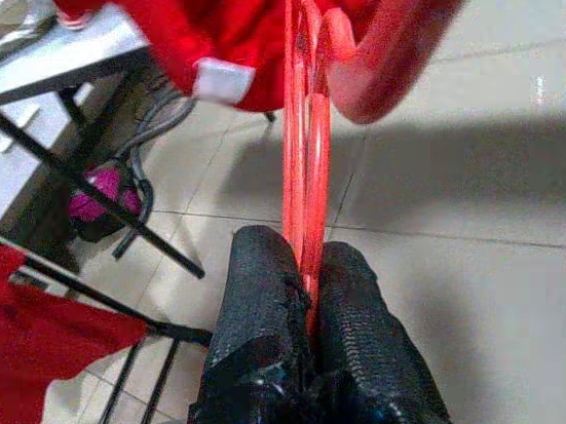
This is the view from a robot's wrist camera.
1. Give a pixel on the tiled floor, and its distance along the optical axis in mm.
(472, 243), 779 mm
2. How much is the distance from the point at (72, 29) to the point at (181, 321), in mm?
778 mm
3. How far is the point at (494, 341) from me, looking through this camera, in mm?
678 mm
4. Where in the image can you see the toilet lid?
toilet lid not visible
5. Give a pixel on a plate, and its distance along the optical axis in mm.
no plate in view
